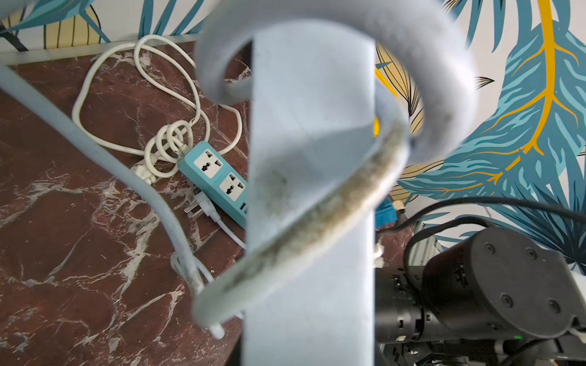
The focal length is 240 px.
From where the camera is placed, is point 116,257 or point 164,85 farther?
point 164,85

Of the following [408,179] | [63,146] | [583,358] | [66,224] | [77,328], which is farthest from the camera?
[408,179]

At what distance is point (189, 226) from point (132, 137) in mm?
161

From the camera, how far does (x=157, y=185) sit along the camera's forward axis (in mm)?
377

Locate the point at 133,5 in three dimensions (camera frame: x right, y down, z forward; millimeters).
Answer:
(-279, -293, 416)

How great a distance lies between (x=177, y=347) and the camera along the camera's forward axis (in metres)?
0.319

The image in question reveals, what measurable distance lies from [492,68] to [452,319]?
1.695 ft

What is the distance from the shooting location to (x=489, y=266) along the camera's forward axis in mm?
145

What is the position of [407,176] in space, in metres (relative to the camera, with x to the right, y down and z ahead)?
(0.339, -0.020, 0.682)

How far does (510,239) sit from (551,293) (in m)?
0.035

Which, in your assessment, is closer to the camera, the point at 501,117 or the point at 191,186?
the point at 191,186

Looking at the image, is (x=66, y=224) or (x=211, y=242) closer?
(x=66, y=224)

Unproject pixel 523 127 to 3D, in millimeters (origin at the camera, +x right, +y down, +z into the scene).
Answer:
(491, -110, 470)

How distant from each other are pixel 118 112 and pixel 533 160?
813 mm

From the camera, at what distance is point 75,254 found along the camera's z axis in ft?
0.991

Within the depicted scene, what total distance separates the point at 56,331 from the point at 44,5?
1.310ft

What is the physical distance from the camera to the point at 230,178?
0.393 m

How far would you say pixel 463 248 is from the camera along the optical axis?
0.157 m

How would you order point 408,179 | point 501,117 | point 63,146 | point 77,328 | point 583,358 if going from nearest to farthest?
point 583,358, point 77,328, point 63,146, point 501,117, point 408,179

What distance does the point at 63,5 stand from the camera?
1.158ft

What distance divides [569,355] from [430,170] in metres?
0.506

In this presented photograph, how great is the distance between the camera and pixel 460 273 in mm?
154

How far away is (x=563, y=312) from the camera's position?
0.139 metres
